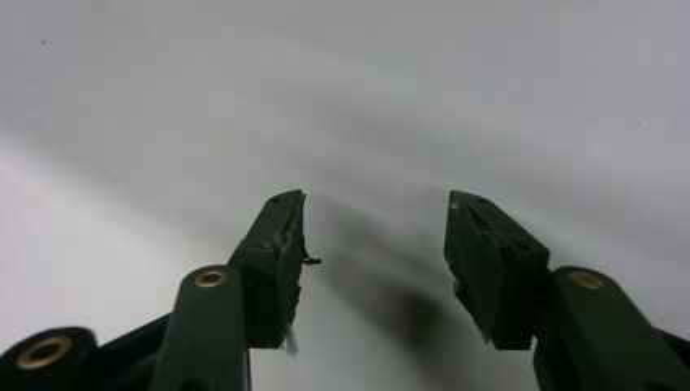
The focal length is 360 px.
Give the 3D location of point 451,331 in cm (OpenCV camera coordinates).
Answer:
(3.3, 4.2, 10.8)

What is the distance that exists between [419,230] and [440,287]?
2.0 centimetres

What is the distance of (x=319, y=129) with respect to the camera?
13.9 cm

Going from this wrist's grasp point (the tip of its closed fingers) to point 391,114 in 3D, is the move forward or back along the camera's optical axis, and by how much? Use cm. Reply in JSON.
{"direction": "forward", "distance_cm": 2.5}

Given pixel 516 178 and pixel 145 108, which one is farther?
pixel 145 108

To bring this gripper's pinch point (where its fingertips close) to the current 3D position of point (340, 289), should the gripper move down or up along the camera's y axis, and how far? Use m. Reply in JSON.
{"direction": "down", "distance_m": 0.025}

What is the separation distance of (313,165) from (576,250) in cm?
9.3

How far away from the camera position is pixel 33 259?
0.137 metres

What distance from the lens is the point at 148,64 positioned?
16.4 cm

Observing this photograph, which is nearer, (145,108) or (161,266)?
(161,266)

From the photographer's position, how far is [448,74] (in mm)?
140

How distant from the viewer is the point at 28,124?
162mm

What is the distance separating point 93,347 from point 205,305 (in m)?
0.018

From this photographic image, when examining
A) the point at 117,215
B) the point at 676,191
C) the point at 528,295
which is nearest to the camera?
the point at 528,295

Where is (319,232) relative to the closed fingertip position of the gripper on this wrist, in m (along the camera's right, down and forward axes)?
(-0.018, 0.006, 0.013)

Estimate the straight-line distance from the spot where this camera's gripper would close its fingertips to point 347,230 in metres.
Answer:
0.015

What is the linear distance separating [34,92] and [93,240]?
0.295 feet

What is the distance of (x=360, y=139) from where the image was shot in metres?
0.135

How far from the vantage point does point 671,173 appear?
0.115 m

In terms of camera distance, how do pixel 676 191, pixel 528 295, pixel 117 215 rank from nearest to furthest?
1. pixel 528 295
2. pixel 676 191
3. pixel 117 215

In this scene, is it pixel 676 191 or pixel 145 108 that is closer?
pixel 676 191

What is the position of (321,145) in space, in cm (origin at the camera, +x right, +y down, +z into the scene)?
(-0.9, -1.9, 13.7)

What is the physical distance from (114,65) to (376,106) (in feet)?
0.420

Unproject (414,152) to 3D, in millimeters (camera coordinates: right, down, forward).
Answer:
(26, -16, 131)

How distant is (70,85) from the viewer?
0.167 metres

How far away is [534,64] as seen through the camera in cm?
13.6

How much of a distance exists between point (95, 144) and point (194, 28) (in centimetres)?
7.0
